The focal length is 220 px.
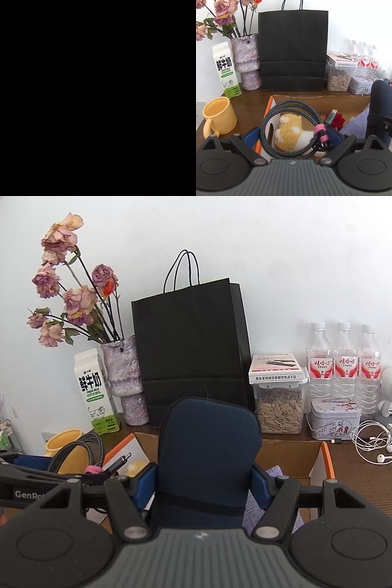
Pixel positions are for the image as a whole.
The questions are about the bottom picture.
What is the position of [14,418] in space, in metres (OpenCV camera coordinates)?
(-1.376, 0.153, 1.272)

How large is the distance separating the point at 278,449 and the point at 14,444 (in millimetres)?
1969

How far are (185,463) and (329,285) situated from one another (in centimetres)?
50.8

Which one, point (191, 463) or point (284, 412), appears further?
point (284, 412)

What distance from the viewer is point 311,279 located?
1.365 ft

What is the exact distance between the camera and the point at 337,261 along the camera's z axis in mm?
375

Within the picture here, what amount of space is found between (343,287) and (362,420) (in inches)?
12.25

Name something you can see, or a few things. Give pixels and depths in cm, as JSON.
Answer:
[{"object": "dark blue soft case", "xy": [208, 452], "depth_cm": 11.7}]

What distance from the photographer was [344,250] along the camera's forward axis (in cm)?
35.5

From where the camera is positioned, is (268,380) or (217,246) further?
(217,246)

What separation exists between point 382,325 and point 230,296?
0.370 m

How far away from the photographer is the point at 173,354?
494mm

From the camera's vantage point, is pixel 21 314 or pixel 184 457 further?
pixel 21 314

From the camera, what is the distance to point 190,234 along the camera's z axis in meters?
0.479

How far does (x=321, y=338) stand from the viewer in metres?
0.426

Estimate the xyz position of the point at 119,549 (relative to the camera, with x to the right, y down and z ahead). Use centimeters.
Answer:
(-2.0, 3.9, 4.4)

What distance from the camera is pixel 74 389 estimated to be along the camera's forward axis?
2.745 feet

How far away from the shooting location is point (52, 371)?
0.863 m
